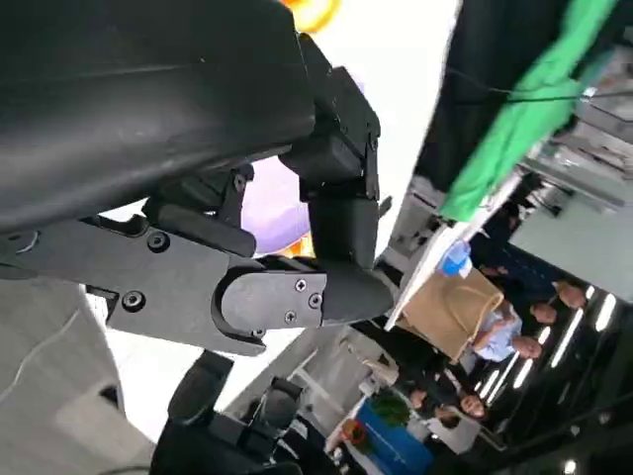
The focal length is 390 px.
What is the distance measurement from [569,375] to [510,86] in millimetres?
4788

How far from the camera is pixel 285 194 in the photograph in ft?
1.372

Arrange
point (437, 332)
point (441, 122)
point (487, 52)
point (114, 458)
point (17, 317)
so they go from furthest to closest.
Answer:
point (114, 458) → point (437, 332) → point (17, 317) → point (441, 122) → point (487, 52)

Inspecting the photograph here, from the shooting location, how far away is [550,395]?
4.570m

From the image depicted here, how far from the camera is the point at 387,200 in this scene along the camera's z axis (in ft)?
2.337

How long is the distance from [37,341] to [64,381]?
26.9 cm

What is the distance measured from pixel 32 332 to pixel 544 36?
1.452m

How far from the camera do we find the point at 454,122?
2.635ft

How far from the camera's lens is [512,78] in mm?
683

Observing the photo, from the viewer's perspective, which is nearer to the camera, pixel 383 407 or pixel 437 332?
pixel 437 332

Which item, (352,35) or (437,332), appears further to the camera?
(437,332)

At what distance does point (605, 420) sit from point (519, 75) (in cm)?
419.2

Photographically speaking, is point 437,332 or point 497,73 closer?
point 497,73

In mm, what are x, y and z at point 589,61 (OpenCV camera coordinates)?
(626, -416, 899)

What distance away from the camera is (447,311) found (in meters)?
1.323

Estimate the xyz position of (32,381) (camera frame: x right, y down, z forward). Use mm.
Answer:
(-934, 462, 1242)

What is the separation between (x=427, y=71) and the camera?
534 millimetres

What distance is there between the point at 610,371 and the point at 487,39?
14.788ft

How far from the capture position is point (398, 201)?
0.770 meters

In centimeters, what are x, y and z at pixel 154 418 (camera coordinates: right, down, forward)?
(-21.3, 22.9, 49.2)

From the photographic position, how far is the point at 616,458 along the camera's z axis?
334.8 cm

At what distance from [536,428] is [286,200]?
536.1 centimetres

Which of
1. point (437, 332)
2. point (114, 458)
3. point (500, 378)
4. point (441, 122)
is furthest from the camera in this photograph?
point (500, 378)
